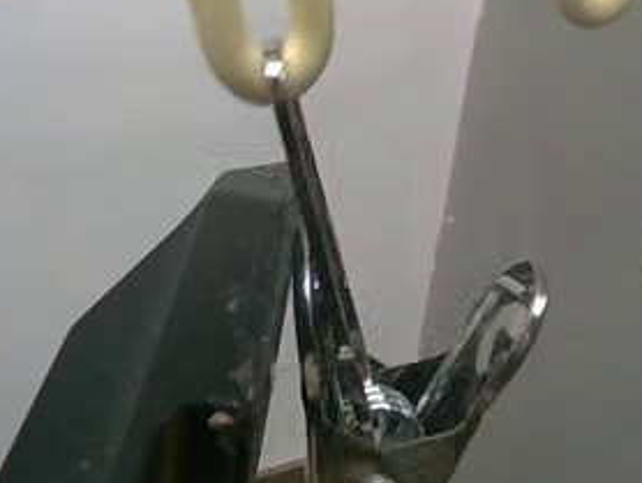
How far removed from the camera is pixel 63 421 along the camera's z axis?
0.221 feet

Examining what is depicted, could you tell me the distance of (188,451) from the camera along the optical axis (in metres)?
0.068

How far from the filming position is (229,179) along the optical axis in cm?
9.4

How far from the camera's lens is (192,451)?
0.225ft

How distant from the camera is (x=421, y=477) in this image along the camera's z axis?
11.1cm

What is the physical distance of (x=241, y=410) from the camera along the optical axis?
0.068 metres
